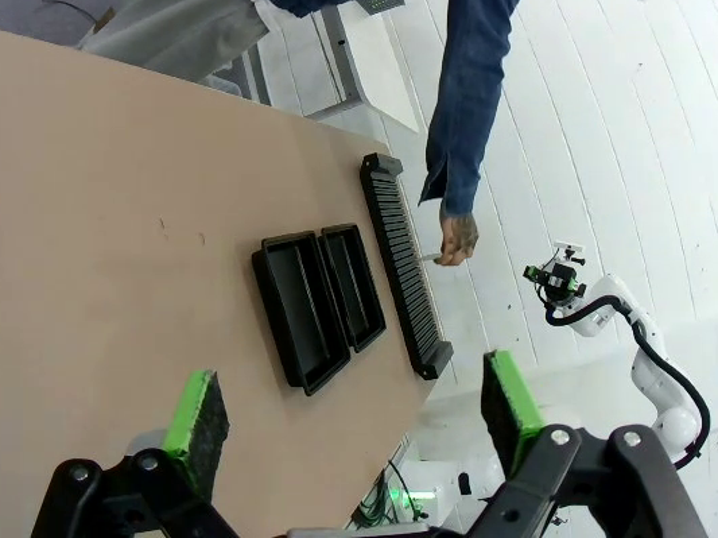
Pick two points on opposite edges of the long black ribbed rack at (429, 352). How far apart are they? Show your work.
Real size ≈ 47.7 cm
Opposite edges: (375, 154), (437, 376)
Apparent size = sqrt((437 - 375)^2 + (376 - 154)^2) = 230 px
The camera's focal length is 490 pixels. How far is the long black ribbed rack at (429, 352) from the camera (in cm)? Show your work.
Depth = focal length * real size / apparent size = 490 * 47.7 / 230 = 101.6 cm
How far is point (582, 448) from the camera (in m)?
0.087
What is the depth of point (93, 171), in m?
0.372
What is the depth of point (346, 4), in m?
1.314
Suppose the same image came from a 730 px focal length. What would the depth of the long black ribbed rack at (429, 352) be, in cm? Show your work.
Depth = focal length * real size / apparent size = 730 * 47.7 / 230 = 151.4 cm
